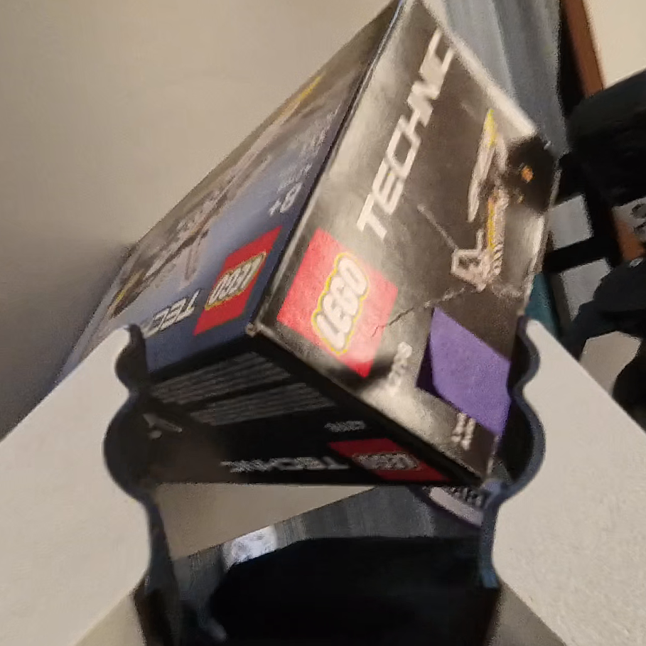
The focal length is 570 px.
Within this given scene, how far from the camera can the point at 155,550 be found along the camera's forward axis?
7.3cm

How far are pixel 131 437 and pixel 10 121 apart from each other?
350 mm

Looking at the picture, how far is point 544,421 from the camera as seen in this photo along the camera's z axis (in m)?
0.095

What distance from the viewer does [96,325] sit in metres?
0.325

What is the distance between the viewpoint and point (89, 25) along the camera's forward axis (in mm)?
422

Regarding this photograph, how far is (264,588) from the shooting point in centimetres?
72.5

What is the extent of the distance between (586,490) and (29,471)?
8.4 cm

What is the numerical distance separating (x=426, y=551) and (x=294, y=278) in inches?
18.87

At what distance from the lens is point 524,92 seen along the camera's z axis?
2.315m

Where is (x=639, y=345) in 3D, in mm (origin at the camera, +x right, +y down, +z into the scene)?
(131, 10, 234)

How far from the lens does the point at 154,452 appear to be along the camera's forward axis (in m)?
0.263

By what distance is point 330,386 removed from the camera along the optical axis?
14.6 cm

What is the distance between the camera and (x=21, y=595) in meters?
0.067

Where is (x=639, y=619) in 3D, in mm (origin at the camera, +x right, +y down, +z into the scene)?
(37, 34, 63)

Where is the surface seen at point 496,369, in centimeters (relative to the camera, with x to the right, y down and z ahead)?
(5.5, 1.6, 18.0)
